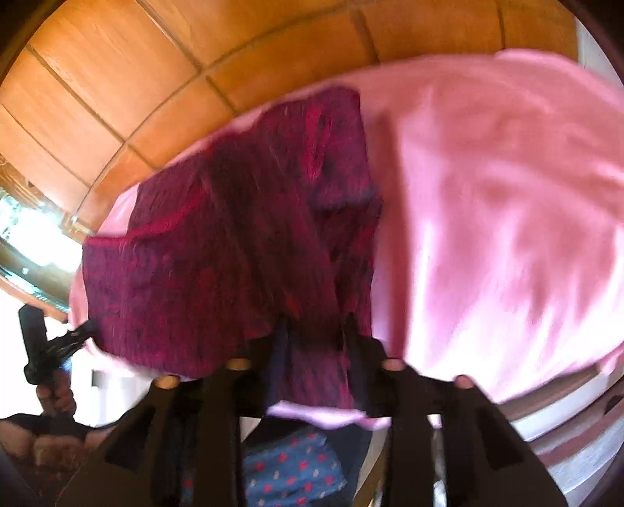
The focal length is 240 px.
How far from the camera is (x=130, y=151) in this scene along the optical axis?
57.5 cm

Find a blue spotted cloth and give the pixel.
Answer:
[296, 468]

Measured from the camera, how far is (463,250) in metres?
0.146

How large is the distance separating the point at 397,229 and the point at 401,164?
0.225 feet

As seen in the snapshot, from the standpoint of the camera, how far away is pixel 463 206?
158 mm

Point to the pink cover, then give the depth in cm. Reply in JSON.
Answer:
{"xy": [488, 218], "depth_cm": 14.5}

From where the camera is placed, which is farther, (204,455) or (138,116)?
(138,116)

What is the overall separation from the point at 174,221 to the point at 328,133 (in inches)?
6.89

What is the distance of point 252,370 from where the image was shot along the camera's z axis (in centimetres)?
7.2

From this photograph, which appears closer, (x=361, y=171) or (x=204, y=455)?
(x=204, y=455)

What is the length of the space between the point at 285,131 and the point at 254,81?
44.1 cm

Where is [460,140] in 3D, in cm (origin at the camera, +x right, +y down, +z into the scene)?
(15.0, -12.5, 18.5)

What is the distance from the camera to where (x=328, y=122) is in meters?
0.193

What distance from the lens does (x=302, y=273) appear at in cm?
14.8

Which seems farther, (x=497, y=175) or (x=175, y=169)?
(x=175, y=169)

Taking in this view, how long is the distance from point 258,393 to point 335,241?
11.6cm

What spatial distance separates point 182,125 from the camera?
54.2 cm

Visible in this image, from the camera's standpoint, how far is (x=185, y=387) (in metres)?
0.067

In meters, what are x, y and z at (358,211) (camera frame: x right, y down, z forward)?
(0.035, -0.039, 0.173)
